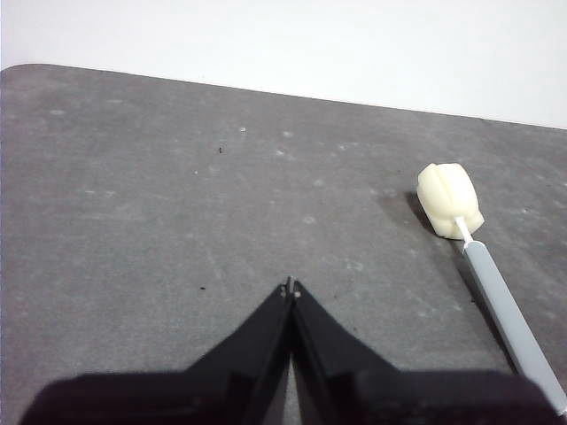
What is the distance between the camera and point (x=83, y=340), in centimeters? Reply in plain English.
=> The camera sees point (x=83, y=340) at a depth of 24.1 centimeters.
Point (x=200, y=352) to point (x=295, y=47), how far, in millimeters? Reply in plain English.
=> The Euclidean distance from point (x=200, y=352) to point (x=295, y=47) measures 582 millimeters.
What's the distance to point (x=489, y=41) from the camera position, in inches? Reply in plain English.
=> Point (x=489, y=41) lies at roughly 28.2 inches from the camera.
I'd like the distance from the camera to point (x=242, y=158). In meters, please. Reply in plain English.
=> The z-distance from the camera to point (x=242, y=158) is 0.482 meters.
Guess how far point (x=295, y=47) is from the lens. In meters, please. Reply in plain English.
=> The distance between the lens and point (x=295, y=47) is 0.691 meters.
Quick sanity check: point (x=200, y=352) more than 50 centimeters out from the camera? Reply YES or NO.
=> NO.
